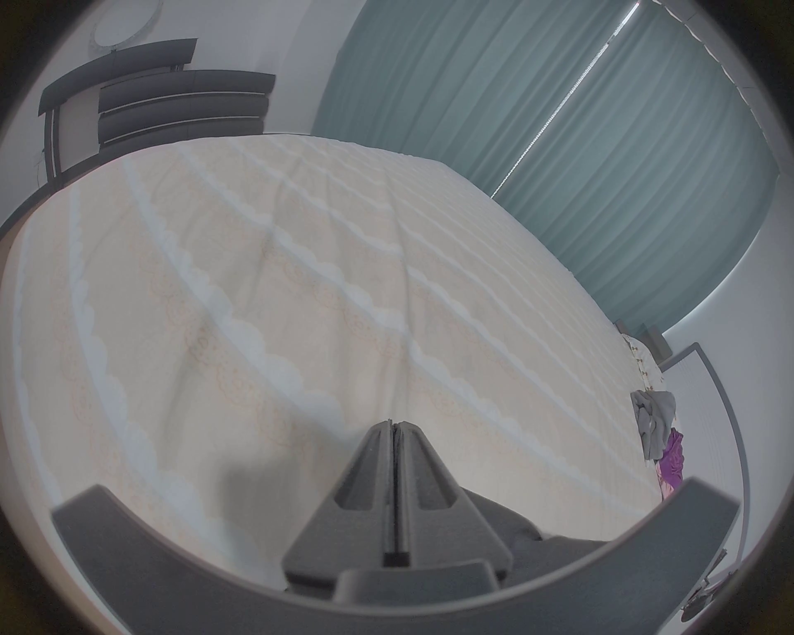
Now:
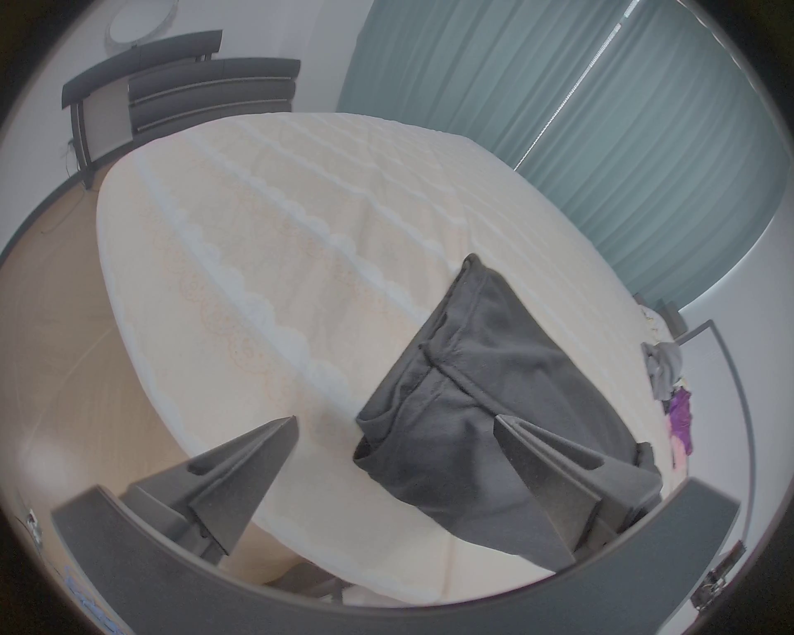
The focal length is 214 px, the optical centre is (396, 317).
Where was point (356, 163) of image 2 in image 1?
[242, 217]
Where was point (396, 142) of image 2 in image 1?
[337, 170]
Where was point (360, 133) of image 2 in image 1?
[286, 161]
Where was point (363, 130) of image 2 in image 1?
[293, 157]
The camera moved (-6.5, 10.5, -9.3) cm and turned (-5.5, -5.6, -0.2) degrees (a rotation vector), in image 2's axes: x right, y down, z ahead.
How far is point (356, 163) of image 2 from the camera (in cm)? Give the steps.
Same point in image 1: (242, 217)
Lens distortion: too large to triangulate
Estimated depth ~ 24.8 cm
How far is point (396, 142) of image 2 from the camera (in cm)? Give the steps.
Same point in image 1: (337, 170)
Lens distortion: too large to triangulate
Estimated depth ~ 36.8 cm
